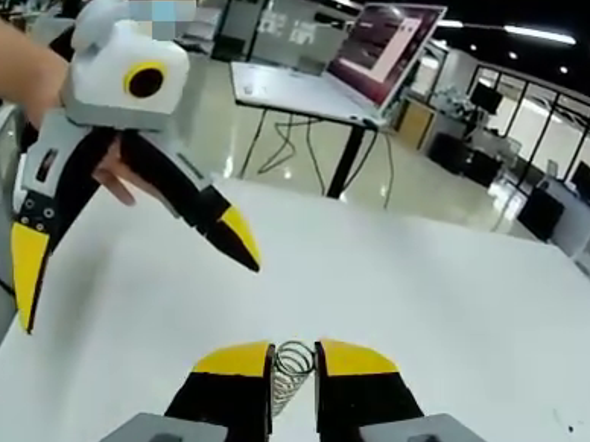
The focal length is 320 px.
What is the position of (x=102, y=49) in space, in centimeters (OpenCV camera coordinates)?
(-10.8, -9.5, 13.8)

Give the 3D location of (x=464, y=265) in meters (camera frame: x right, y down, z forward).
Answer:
(0.300, 0.081, 0.513)

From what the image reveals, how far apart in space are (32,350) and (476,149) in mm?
5190

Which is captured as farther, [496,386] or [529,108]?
[529,108]

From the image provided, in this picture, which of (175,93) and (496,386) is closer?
(175,93)

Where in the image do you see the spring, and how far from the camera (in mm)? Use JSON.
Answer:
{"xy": [292, 377], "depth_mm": 117}

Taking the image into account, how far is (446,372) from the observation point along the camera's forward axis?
0.292 metres

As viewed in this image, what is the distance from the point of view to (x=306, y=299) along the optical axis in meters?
0.337

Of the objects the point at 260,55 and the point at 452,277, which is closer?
the point at 452,277

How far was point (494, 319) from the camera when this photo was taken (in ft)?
1.297

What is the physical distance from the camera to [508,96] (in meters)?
4.528

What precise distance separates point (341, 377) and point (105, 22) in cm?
20.9

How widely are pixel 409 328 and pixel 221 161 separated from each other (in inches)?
91.16

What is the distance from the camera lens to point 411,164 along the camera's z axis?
13.613 feet

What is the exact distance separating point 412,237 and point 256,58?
5261 millimetres

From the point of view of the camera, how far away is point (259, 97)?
1.535ft

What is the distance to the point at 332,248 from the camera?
0.437 m

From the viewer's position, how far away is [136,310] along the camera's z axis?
0.827ft
